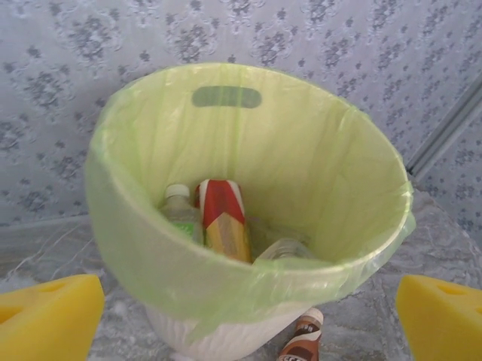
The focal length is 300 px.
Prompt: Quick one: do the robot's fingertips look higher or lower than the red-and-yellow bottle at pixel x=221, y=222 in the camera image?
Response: lower

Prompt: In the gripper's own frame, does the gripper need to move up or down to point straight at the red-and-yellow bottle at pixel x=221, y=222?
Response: down

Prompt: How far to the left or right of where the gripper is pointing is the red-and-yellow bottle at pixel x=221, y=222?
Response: 3.4 centimeters to the left

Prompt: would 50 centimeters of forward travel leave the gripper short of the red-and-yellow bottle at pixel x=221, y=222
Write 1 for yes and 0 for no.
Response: 0

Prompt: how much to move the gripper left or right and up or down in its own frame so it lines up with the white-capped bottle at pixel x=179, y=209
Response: 8.8 centimeters to the left, 12.6 centimeters down

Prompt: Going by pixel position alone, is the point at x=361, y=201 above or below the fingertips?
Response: above

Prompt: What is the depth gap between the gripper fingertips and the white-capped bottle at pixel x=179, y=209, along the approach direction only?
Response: 25.9 centimeters

